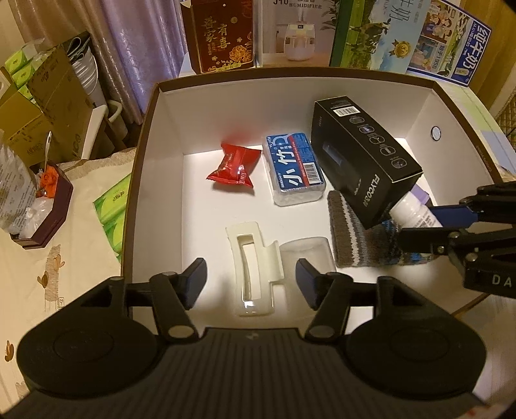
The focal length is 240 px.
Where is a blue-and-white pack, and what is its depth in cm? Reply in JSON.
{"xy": [294, 170], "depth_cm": 25.4}
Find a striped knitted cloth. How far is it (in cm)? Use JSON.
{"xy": [357, 246], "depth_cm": 22.4}
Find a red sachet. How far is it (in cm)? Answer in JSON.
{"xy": [239, 159], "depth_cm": 27.1}
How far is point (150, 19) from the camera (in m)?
0.921
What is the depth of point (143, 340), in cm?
5.3
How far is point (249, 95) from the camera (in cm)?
23.6
